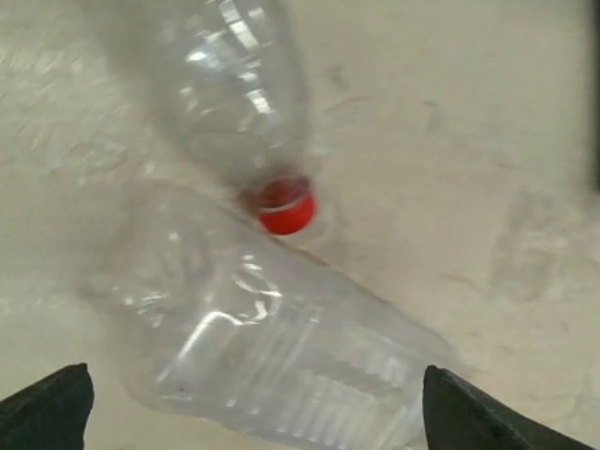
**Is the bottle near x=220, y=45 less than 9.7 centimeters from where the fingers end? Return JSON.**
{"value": false}

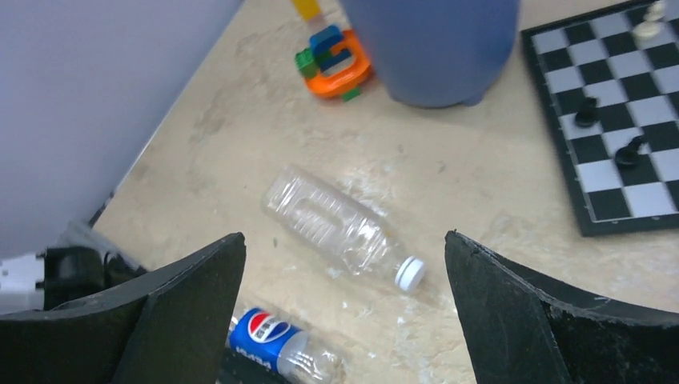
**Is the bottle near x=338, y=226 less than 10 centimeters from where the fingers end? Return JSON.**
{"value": false}

